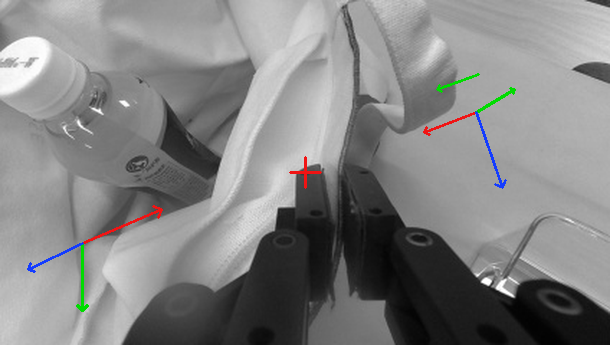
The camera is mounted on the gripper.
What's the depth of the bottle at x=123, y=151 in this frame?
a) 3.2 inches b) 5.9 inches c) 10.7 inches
b
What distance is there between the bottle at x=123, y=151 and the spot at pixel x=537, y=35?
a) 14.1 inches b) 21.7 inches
a
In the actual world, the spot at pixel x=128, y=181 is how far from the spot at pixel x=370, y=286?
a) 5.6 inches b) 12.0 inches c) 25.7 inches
a
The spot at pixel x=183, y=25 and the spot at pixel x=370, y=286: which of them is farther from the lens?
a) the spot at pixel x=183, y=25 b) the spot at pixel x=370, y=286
a
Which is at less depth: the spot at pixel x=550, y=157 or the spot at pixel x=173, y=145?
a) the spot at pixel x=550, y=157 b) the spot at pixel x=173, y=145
b
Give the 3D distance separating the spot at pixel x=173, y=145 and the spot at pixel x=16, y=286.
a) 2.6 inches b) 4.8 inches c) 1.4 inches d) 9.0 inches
b
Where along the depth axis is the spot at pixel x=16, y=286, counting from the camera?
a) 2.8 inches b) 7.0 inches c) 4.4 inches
b
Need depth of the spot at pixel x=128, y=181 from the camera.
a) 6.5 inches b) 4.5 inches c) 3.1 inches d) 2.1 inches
a
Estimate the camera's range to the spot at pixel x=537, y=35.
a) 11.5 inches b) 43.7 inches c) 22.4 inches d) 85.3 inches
a
